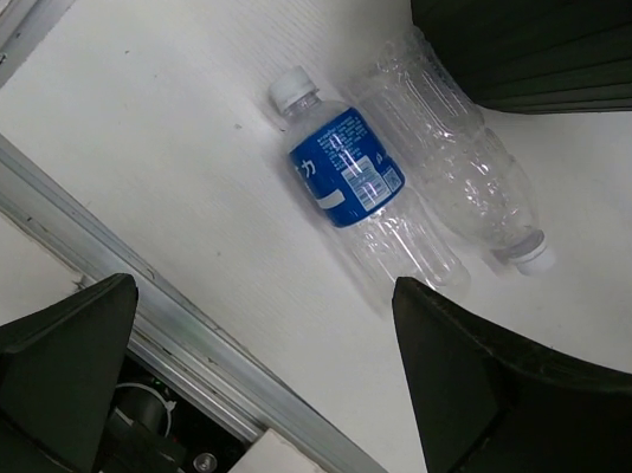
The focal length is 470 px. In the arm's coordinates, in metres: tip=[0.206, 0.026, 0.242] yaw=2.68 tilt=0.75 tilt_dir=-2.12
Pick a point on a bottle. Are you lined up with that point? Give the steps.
Bottle: pixel (343, 164)
Where the gripper would land, going straight down: (251, 214)
Gap right in the picture ≈ 0.063 m
Gap up in the picture ≈ 0.040 m
Picture right, in the arm's axes = (cos(yaw), sin(yaw)) = (cos(2.68), sin(2.68)) = (-0.895, 0.445)
Picture up, in the arm's axes = (-sin(yaw), cos(yaw)) = (-0.445, -0.895)
Move = gap right · picture right + gap up · picture up = 0.063 · (-0.895, 0.445) + 0.040 · (-0.445, -0.895) = (-0.074, -0.008) m
Target = tip + move = (0.206, 0.026) + (-0.074, -0.008) = (0.132, 0.018) m
Distance to move = √((-0.074)² + (-0.008)²) = 0.074 m
Lined up (within 0.02 m)? 0.074 ≥ 0.02, so no
